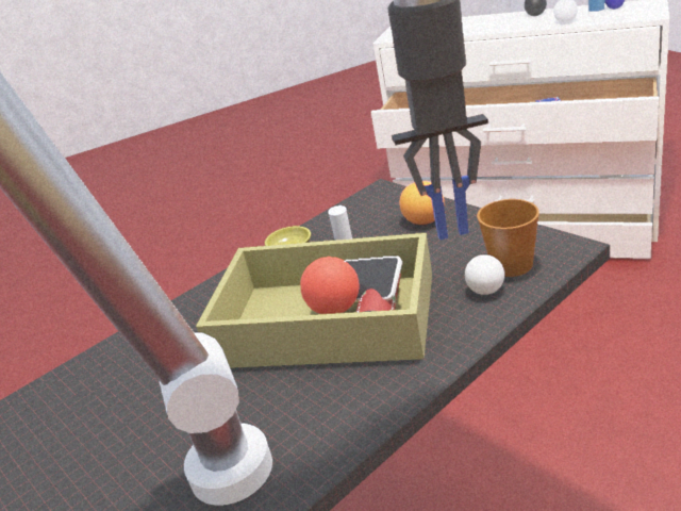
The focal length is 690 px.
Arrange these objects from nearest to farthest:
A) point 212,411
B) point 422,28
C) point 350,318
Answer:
1. point 422,28
2. point 212,411
3. point 350,318

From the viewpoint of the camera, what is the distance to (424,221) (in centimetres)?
119.0

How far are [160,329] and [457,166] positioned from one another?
341 millimetres

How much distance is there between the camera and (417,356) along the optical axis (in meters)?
0.911

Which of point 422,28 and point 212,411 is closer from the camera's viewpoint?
point 422,28

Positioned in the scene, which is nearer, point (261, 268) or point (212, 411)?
point (212, 411)

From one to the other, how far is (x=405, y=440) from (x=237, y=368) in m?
0.270

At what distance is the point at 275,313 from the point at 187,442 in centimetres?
25.9

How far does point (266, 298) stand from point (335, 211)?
195 mm

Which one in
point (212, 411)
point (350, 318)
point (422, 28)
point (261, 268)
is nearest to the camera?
point (422, 28)

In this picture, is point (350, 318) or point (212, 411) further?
point (350, 318)

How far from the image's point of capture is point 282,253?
1.092 metres

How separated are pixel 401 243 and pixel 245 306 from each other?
10.43 inches

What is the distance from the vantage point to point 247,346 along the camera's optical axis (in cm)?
95.0

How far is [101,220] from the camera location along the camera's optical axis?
614 mm

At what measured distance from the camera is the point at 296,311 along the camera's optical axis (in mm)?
1058

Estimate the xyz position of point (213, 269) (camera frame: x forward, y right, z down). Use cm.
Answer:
(254.4, -46.0, 5.2)

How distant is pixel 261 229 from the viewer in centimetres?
274.4

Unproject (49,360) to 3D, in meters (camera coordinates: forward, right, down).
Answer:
(2.251, -0.923, 0.333)

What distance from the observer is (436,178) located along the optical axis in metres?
0.729

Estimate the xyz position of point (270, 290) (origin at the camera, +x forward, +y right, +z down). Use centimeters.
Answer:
(112.4, -11.2, 5.6)

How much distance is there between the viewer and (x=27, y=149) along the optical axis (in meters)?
0.559

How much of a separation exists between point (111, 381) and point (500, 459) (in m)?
0.925
